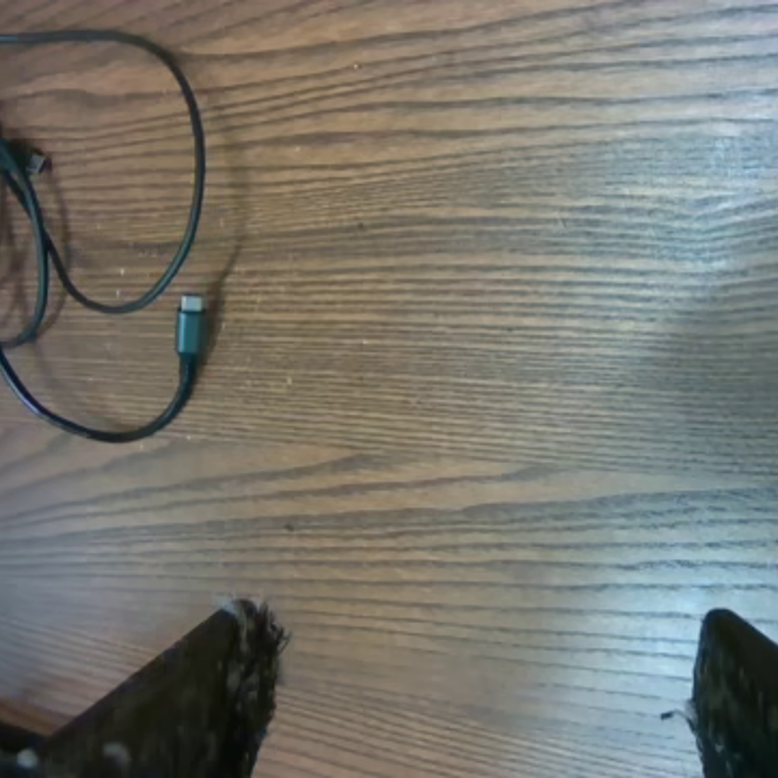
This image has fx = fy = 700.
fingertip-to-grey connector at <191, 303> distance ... 24.8 centimetres
